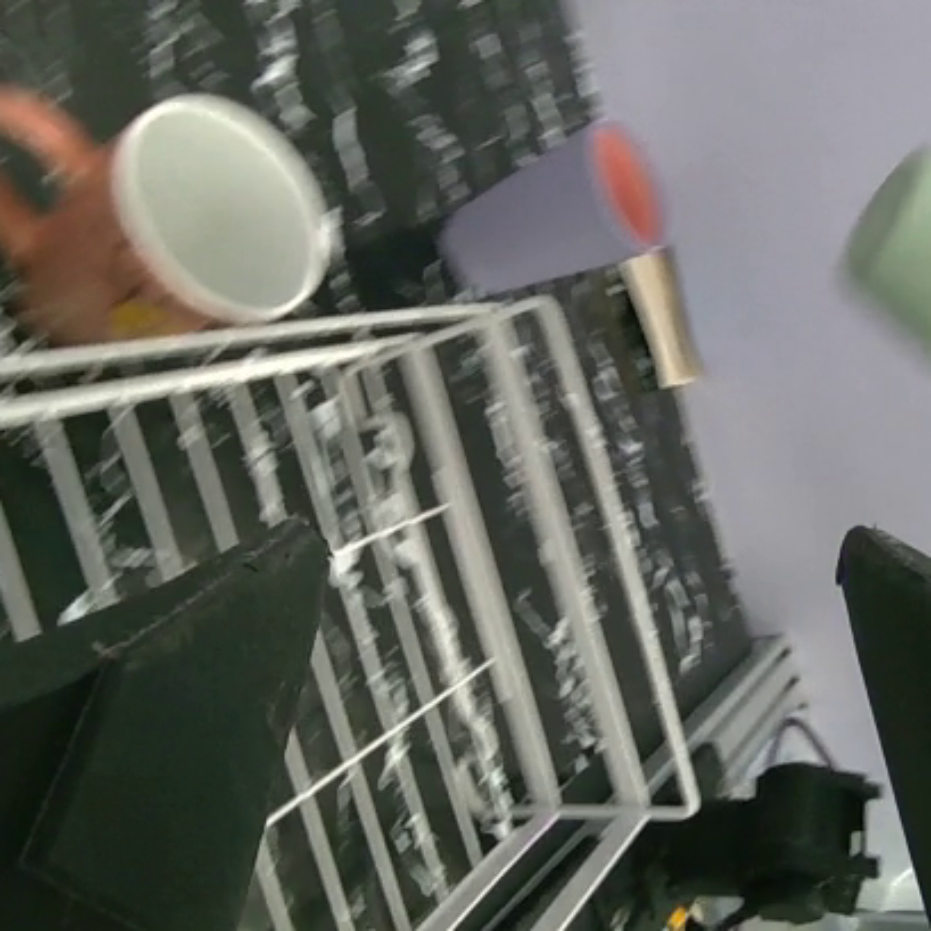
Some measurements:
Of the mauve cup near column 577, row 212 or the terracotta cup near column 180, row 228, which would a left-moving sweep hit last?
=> the terracotta cup
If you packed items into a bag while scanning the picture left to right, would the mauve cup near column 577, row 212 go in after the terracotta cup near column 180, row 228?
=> yes
